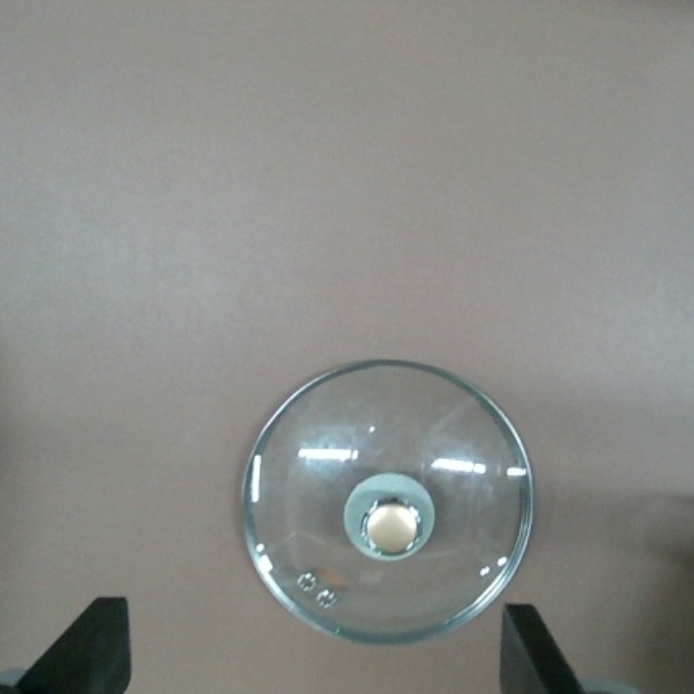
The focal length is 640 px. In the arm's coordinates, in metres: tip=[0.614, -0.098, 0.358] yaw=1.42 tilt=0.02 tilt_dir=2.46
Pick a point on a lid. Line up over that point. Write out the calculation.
Lid: at (389, 489)
Where the gripper would land: (339, 445)
Offset right in the image ≈ 0.039 m
Offset up in the image ≈ -0.030 m
Image right, in the arm's axes = (cos(yaw), sin(yaw)) = (cos(1.42), sin(1.42)) = (0.150, 0.989)
Image up, in the arm's axes = (-sin(yaw), cos(yaw)) = (-0.989, 0.150)
Move = offset right × image right + offset up × image up = 0.039 × (0.150, 0.989) + (-0.030) × (-0.989, 0.150) = (0.036, 0.034) m
New position = tip + move = (0.614, -0.098) + (0.036, 0.034) = (0.650, -0.064) m
Length of the move = √(0.036² + 0.034²) = 0.050 m
Lined up already (within 0.02 m)? 0.050 ≥ 0.02, so no
